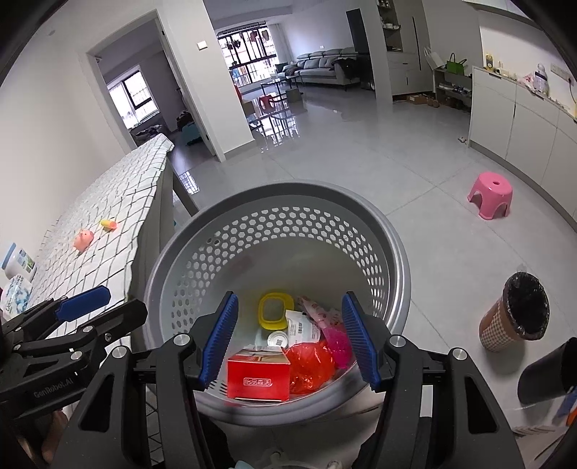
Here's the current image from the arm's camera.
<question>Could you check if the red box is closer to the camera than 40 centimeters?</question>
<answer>Yes</answer>
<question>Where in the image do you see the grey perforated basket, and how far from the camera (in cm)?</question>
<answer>x=361, y=231, 23.1 centimeters</answer>
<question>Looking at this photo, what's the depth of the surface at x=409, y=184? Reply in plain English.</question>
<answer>Around 127.8 centimeters.</answer>
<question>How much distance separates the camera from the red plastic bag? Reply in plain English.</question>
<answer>The red plastic bag sits about 28.3 centimeters away.</answer>
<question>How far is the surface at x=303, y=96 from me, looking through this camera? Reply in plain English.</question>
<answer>It's 359.5 centimeters away.</answer>
